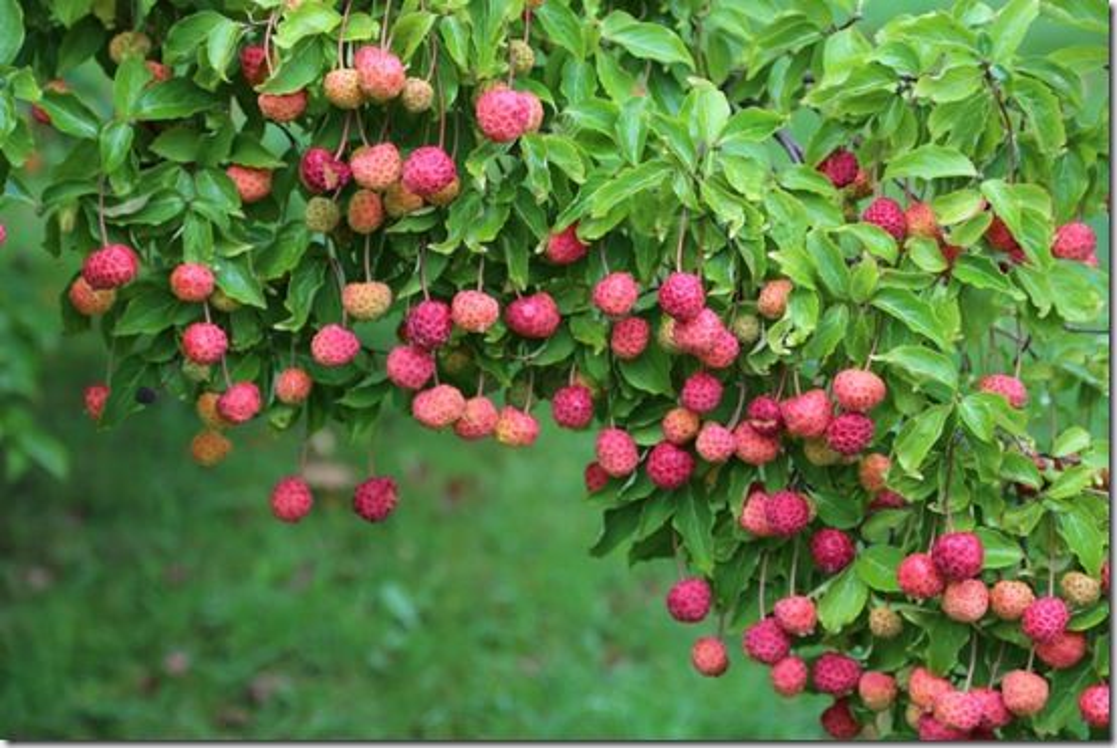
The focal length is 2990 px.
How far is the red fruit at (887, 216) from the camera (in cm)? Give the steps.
Endpoints: (865, 208), (907, 232)
Real size ≈ 2.2 cm
Size in the image = √((907 - 865)² + (232 - 208)²) = 48 px
Distance = focal length × real size / size in the image = 2990 × 2.2 / 48 = 137.0 cm
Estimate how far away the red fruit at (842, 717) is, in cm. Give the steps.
Endpoints: (833, 702), (853, 738)
Real size ≈ 2.0 cm
Size in the image = √((853 - 833)² + (738 - 702)²) = 41 px
Distance = focal length × real size / size in the image = 2990 × 2.0 / 41 = 145.9 cm
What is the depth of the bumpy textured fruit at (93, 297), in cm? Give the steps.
Endpoints: (68, 289), (111, 308)
Real size ≈ 2.2 cm
Size in the image = √((111 - 68)² + (308 - 289)²) = 47 px
Distance = focal length × real size / size in the image = 2990 × 2.2 / 47 = 140.0 cm
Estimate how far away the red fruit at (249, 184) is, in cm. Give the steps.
Endpoints: (226, 174), (272, 174)
Real size ≈ 2.1 cm
Size in the image = 272 - 226 = 46 px
Distance = focal length × real size / size in the image = 2990 × 2.1 / 46 = 136.5 cm
